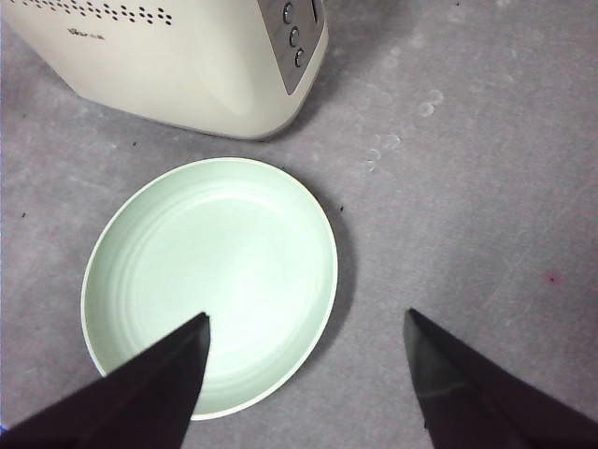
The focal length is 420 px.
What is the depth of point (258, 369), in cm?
30.0
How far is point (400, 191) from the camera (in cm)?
34.5
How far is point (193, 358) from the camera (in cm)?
10.7
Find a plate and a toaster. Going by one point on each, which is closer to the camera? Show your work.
Plate: at (225, 238), depth ≈ 35.1 cm
Toaster: at (222, 67), depth ≈ 28.8 cm
Comparison: 28.8 < 35.1
Closer: toaster
